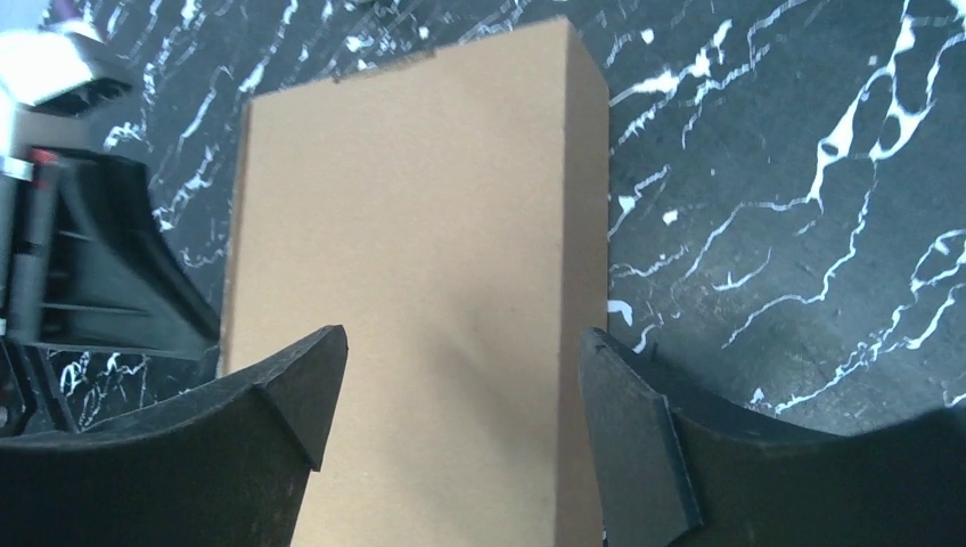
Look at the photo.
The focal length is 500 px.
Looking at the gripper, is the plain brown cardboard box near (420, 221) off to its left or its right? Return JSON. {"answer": "left"}
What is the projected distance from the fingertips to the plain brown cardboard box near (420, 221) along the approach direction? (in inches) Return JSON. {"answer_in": 2.9}
